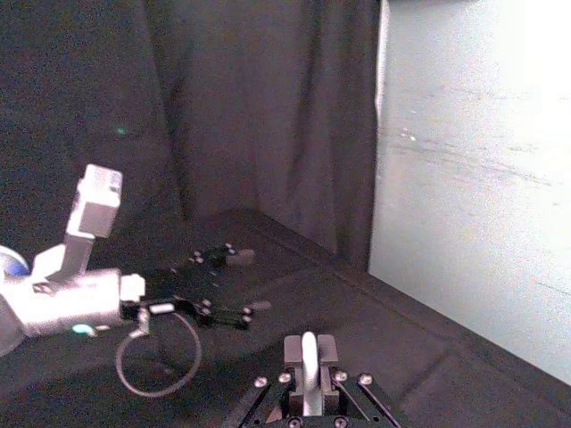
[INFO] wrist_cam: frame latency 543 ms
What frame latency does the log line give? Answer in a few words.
543 ms
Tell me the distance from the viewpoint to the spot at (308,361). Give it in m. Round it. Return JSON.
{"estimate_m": 0.14}
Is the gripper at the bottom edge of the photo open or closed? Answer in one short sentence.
It looks closed around a slim white object.
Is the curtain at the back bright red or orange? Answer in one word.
Black
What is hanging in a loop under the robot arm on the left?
A thin grey cable hangs in a loop under the robot arm on the left.
